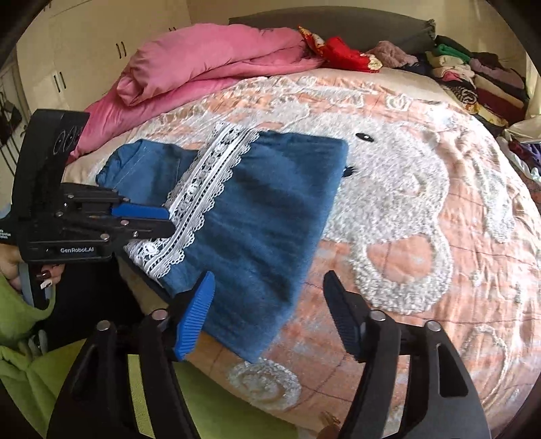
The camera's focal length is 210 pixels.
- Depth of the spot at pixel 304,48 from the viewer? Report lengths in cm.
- Roughly 87.3 centimeters.
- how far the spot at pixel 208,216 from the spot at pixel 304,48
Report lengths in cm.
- I'd say 123.8 centimeters.
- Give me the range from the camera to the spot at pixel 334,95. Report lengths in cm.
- The spot at pixel 334,95 sits about 41.1 centimeters away.
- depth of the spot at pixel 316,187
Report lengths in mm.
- It's roughly 179 millimeters from the lens.
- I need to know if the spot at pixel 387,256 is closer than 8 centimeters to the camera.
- No
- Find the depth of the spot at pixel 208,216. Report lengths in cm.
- Close to 18.7 centimeters.
